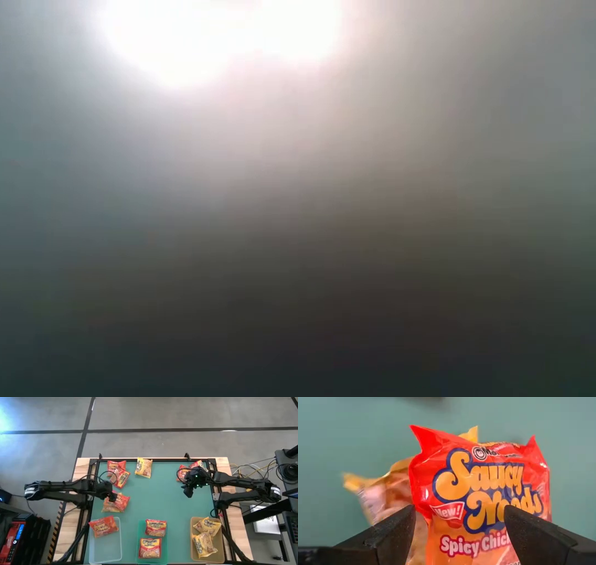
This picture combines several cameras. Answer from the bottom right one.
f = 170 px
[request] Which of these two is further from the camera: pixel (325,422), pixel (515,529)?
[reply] pixel (325,422)
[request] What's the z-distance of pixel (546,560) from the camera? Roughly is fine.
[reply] 0.07m
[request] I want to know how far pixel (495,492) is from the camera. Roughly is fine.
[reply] 0.11m
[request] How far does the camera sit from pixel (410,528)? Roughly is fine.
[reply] 0.09m
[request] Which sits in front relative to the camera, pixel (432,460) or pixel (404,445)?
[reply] pixel (432,460)
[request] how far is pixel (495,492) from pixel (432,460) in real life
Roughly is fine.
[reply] 0.04m
